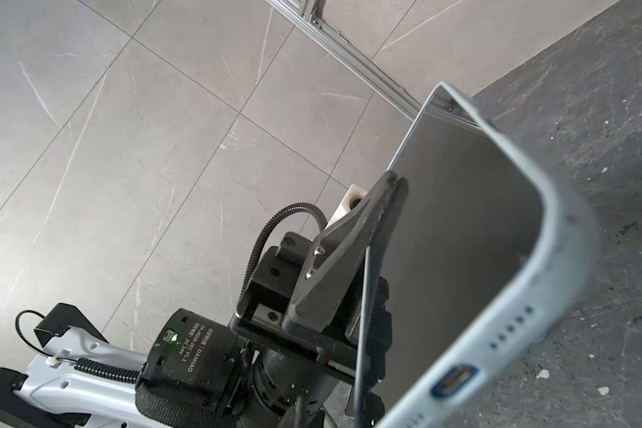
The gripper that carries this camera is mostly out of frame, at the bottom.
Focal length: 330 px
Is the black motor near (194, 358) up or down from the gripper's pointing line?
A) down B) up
A
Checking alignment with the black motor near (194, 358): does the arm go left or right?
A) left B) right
A
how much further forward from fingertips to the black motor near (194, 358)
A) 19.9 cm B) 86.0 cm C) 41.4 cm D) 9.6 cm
D
